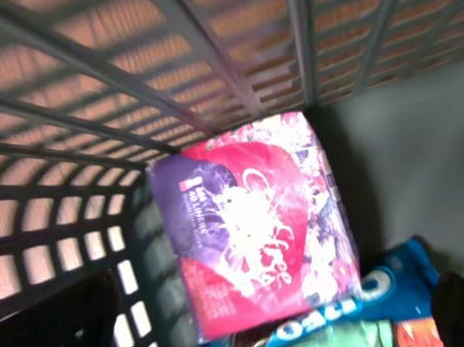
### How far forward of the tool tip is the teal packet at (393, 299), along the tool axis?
9.0 cm from the fingertips.

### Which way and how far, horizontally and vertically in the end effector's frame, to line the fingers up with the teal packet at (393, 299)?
The alignment correction needed for the teal packet at (393, 299) in the gripper frame is 8.1 cm right and 10.0 cm down.

